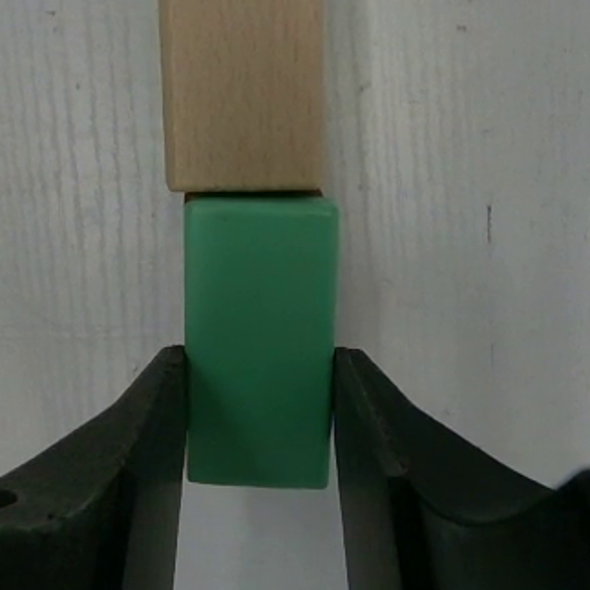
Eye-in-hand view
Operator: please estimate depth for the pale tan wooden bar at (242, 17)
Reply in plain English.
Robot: It's about 5.0 inches away.
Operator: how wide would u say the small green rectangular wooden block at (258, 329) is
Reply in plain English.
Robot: About 1.1 inches, judging by the image.
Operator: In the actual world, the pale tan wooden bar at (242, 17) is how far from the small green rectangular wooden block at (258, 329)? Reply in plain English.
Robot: I get 2.3 inches.
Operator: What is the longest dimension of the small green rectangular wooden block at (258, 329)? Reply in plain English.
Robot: Around 2.3 inches, longest side.
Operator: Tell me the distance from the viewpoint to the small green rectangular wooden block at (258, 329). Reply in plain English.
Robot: Looks like 5.5 inches.
